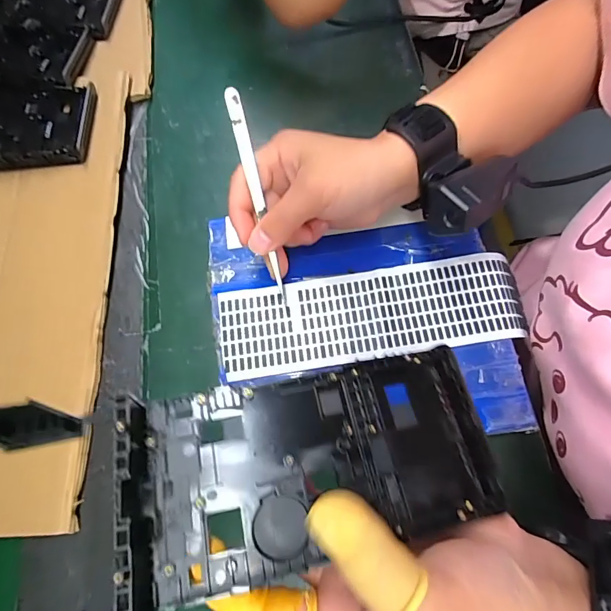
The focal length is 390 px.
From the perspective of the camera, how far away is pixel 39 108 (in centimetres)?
36.0

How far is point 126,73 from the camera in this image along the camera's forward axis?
376 millimetres

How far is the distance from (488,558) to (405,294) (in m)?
0.175

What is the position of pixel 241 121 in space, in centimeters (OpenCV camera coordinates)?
(-3.8, -11.1, 24.1)

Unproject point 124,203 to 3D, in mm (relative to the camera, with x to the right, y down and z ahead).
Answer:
(-151, -85, 337)

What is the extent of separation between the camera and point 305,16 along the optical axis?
311 mm

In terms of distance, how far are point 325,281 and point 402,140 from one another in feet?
0.349

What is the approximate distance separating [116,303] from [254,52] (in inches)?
10.59

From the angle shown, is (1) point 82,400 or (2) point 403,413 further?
(1) point 82,400

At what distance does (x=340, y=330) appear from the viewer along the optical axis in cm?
27.4

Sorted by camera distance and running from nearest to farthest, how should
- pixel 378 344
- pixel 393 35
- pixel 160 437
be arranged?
pixel 160 437, pixel 378 344, pixel 393 35

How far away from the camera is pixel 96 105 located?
36.4 cm

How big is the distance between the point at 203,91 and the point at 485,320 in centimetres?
32.8

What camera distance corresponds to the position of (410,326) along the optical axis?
0.886 feet

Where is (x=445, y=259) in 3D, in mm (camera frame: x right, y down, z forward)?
(103, -34, 284)

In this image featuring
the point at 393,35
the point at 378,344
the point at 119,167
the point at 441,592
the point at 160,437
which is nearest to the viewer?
the point at 441,592

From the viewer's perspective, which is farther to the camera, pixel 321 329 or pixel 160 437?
pixel 321 329

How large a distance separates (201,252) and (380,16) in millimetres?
305

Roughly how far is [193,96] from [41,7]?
205mm

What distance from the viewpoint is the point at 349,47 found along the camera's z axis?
1.284 ft

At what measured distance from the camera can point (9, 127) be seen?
0.358m

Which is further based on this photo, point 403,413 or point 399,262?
point 399,262

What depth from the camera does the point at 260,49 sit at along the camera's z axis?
15.05 inches
